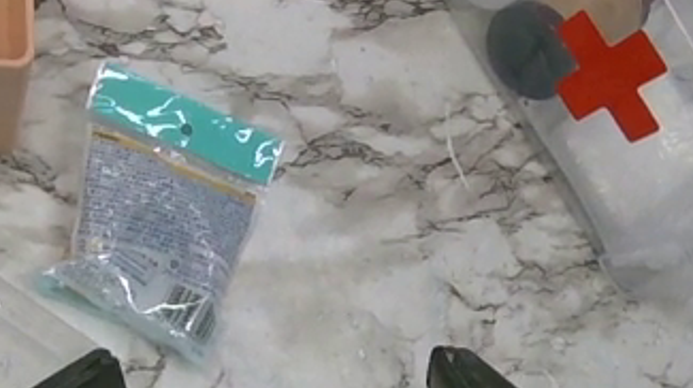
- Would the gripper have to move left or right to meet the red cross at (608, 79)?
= right
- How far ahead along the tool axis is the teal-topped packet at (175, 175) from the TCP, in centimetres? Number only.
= 14
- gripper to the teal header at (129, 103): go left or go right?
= left
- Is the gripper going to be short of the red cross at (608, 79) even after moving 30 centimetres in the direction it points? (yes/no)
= No.
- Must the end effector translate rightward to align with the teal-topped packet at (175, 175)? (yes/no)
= No.
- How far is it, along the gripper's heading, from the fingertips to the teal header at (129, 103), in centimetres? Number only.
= 16
